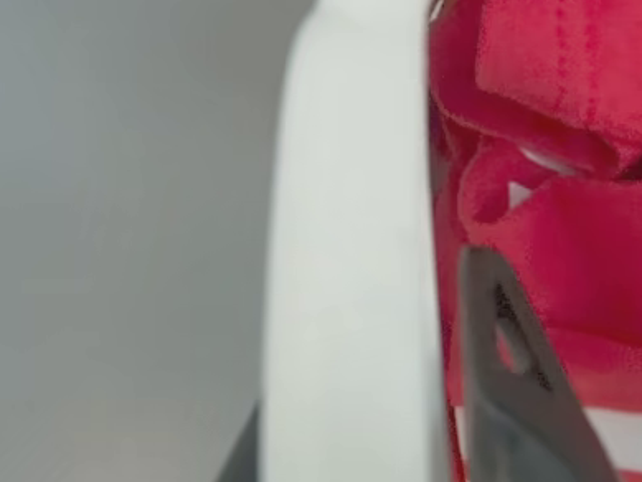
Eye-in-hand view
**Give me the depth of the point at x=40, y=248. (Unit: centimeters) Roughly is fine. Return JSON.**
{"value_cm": 22}

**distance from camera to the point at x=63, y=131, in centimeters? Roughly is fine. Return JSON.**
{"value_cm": 21}

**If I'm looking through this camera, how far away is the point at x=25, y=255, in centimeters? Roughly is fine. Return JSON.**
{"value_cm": 22}

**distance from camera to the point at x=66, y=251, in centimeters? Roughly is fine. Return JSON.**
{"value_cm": 22}

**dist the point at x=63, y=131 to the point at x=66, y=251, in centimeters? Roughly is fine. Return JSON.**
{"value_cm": 3}

